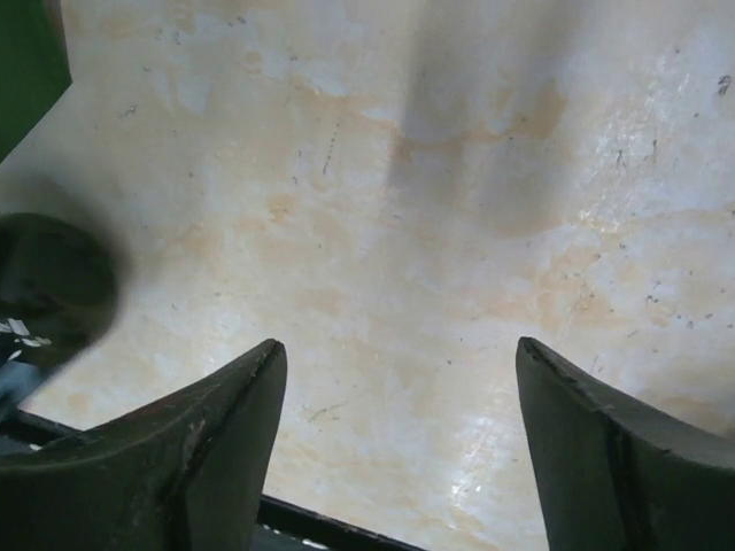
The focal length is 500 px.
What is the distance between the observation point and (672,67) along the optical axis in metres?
0.15

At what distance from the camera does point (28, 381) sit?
0.835 feet

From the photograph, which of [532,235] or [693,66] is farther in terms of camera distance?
[532,235]

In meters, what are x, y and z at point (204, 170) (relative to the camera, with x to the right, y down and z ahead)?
(-0.069, -0.045, 0.220)

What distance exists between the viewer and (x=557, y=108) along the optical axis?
0.17m

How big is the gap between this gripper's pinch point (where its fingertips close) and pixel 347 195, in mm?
82

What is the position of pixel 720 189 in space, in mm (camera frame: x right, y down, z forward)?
(126, -31, 164)

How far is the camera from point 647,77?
6.10 inches

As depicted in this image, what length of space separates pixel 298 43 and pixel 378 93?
3.4cm

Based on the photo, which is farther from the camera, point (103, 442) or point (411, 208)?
point (411, 208)

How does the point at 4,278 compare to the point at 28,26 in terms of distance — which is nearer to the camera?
the point at 28,26

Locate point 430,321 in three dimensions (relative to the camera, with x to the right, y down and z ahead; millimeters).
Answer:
(29, 21, 227)

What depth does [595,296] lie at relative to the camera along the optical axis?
198 millimetres

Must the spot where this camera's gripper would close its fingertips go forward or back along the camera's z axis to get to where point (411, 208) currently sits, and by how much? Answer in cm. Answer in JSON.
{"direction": "forward", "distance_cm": 5.3}

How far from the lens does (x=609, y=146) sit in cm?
16.9

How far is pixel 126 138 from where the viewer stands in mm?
222

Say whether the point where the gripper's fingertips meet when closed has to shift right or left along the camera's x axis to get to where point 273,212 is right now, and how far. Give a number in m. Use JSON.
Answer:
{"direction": "left", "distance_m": 0.051}

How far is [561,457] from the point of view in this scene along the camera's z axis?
10.2cm

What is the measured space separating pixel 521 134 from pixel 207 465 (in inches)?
5.74

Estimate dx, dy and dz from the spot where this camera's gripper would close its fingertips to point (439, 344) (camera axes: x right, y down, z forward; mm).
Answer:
(24, 11, 84)

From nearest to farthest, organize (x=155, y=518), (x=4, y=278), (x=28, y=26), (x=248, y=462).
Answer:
(x=155, y=518), (x=248, y=462), (x=28, y=26), (x=4, y=278)

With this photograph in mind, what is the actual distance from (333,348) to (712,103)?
0.19 meters

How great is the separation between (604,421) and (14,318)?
0.25 metres

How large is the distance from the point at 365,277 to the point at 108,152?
0.412 ft

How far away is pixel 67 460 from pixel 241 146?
163 mm

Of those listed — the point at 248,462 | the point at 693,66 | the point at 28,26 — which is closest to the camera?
the point at 248,462

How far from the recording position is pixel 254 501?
124 millimetres
